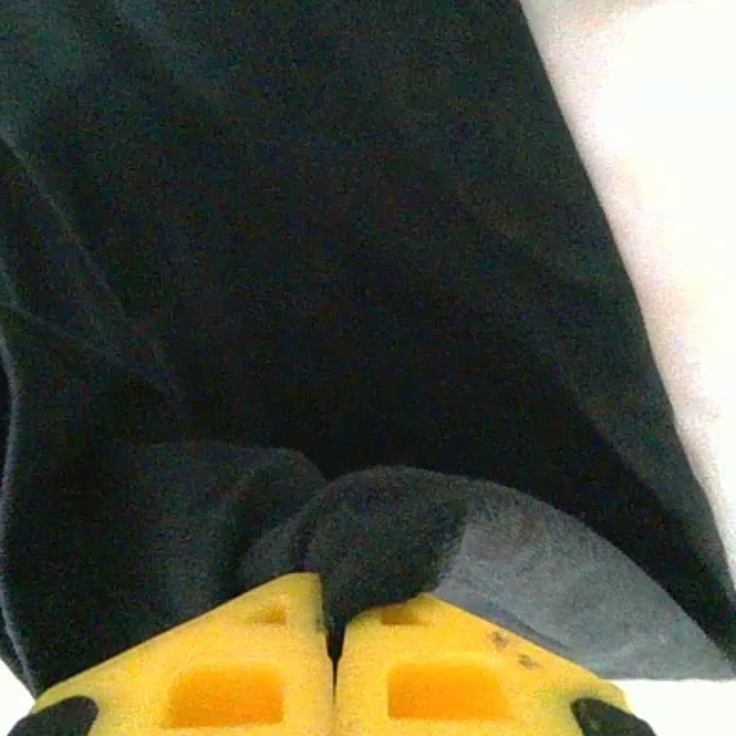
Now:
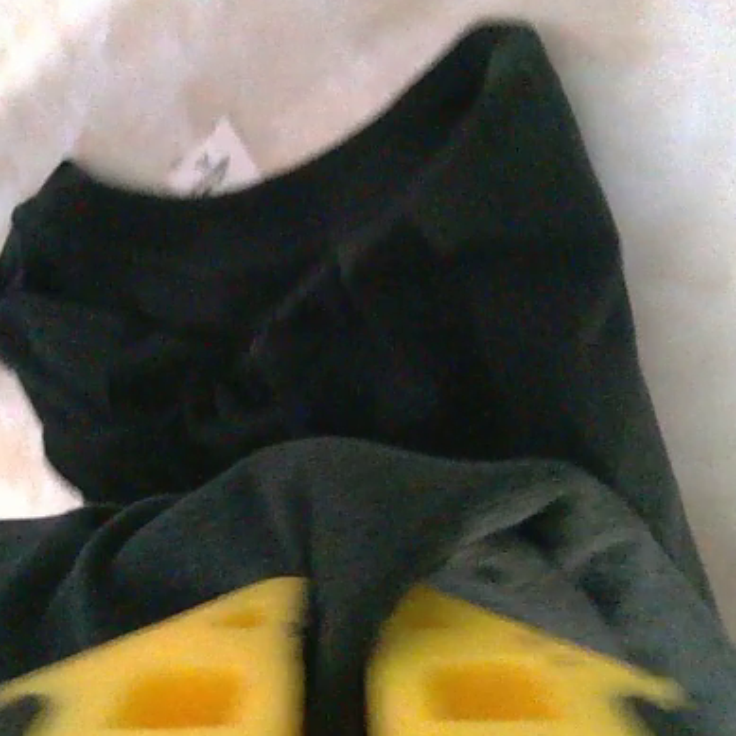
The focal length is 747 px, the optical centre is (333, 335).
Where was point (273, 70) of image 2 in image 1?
out of view
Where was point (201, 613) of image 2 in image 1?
on the gripper
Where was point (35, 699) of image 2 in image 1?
on the gripper
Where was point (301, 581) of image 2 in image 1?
on the gripper
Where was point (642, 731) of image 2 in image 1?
on the gripper
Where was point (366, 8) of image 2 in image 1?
out of view
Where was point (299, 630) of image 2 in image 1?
on the gripper
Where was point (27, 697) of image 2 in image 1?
on the gripper
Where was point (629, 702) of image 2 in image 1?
on the gripper
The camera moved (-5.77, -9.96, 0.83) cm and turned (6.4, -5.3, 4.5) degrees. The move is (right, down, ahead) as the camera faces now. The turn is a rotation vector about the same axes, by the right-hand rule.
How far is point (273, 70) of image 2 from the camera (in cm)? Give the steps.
In image 1: out of view, so can't triangulate
Estimated depth ≈ 18.9 cm
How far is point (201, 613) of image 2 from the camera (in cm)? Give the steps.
In image 1: it moves with the camera, so can't triangulate
Estimated depth ≈ 8.1 cm
